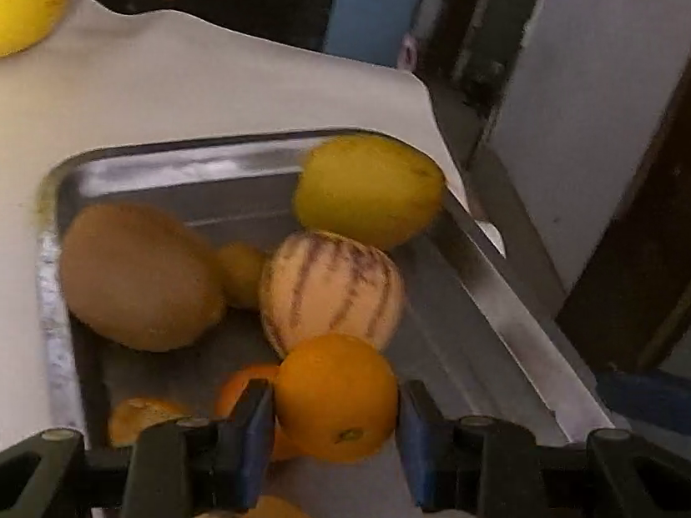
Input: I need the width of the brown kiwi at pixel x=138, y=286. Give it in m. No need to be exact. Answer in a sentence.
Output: The true width of the brown kiwi at pixel x=138, y=286 is 0.06 metres.
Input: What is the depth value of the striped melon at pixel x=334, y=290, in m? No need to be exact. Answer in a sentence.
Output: The depth of the striped melon at pixel x=334, y=290 is 0.21 metres.
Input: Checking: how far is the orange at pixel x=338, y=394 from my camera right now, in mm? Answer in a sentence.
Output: Measured from the camera, the orange at pixel x=338, y=394 is 143 millimetres away.
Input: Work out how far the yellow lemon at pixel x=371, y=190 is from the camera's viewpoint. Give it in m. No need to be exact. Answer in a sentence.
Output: The yellow lemon at pixel x=371, y=190 is at a depth of 0.26 metres.
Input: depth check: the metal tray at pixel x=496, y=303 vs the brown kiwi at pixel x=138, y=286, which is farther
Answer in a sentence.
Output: Depth comparison of the metal tray at pixel x=496, y=303 and the brown kiwi at pixel x=138, y=286: the farther is the metal tray.
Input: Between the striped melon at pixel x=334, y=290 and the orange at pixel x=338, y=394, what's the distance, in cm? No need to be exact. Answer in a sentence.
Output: The segment joining the striped melon at pixel x=334, y=290 and the orange at pixel x=338, y=394 has a length of 7 centimetres.
